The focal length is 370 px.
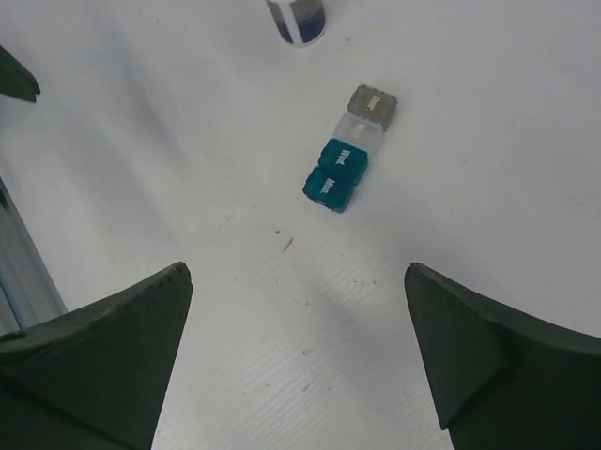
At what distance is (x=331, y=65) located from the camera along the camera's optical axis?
36.9cm

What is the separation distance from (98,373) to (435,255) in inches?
10.99

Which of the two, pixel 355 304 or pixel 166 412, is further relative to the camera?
pixel 166 412

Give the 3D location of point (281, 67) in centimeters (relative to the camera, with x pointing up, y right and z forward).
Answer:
(16.9, -2.2, 38.2)

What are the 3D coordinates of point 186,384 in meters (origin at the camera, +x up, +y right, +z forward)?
(-0.148, -0.109, 0.342)

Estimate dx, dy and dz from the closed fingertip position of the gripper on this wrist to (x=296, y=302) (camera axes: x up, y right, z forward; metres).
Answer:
(-0.050, -0.004, 0.183)

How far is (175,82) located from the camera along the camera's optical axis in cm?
41.2

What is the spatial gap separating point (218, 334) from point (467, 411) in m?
0.281

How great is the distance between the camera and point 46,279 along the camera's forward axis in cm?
40.7

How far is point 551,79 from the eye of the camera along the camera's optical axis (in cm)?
31.6

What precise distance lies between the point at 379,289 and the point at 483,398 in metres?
0.231

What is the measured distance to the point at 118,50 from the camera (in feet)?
1.449

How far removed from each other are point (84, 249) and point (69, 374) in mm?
377

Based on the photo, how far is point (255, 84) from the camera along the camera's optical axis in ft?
1.264

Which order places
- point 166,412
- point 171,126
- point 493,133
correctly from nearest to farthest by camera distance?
point 493,133 < point 166,412 < point 171,126

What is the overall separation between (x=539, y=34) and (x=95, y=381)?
0.413 m

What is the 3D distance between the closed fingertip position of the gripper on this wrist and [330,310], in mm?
185

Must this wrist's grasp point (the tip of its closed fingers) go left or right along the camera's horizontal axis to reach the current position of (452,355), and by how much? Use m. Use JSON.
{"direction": "right", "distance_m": 0.045}

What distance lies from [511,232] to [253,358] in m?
0.248

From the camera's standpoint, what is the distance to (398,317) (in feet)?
1.013

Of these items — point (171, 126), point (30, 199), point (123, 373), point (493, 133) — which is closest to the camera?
point (123, 373)

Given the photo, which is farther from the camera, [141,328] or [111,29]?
[111,29]

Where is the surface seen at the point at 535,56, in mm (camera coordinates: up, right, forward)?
(153, 208, 322)

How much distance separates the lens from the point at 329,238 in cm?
33.6

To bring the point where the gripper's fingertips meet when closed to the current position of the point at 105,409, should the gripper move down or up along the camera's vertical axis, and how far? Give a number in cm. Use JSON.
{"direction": "down", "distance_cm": 2.5}

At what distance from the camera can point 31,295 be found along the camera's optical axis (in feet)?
1.338

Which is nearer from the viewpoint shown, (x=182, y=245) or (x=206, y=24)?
(x=182, y=245)
